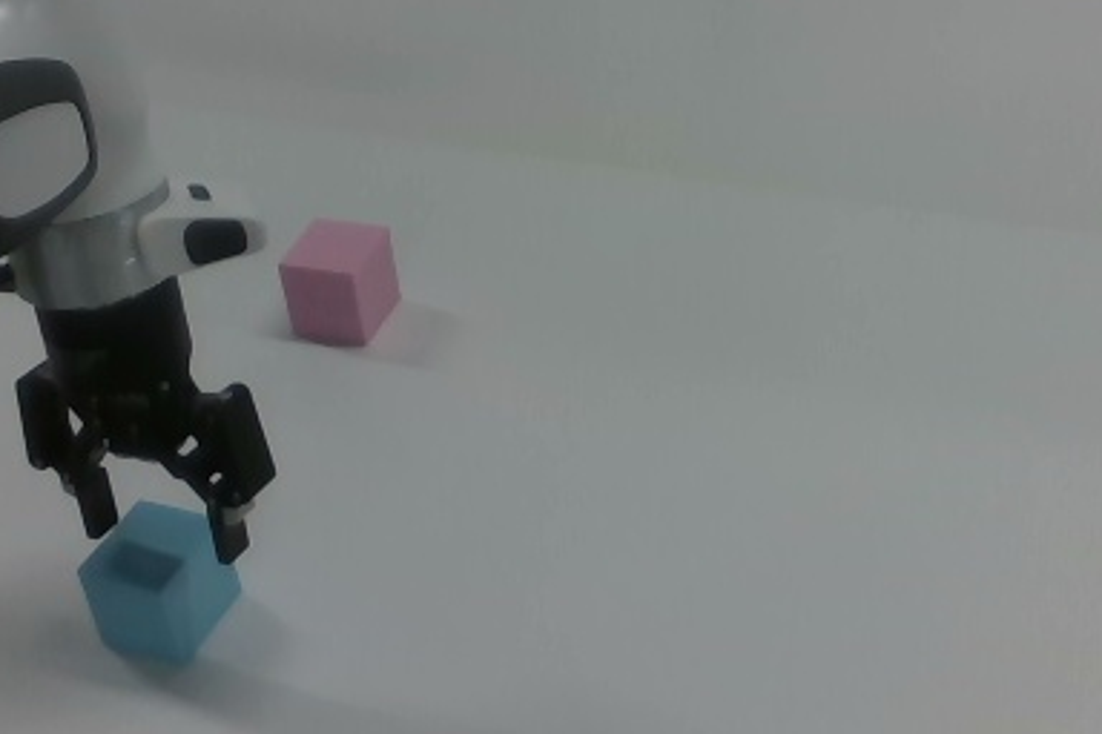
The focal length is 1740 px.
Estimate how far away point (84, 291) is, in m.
0.863
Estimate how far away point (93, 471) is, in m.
0.982
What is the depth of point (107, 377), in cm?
88.9
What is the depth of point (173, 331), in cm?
90.6
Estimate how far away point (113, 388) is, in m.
0.892
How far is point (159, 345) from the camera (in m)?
0.897
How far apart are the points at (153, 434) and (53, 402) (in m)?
0.078
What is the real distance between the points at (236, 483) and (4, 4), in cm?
27.7
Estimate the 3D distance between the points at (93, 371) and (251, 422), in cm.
8.7
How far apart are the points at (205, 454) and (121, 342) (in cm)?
8.5
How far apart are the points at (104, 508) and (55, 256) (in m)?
0.200
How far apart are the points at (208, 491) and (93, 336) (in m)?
0.108
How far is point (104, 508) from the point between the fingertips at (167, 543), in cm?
4.5
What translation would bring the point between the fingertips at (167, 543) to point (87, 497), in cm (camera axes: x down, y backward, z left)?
-2.5, -0.2, 4.6
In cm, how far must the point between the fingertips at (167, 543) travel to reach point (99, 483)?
5.3
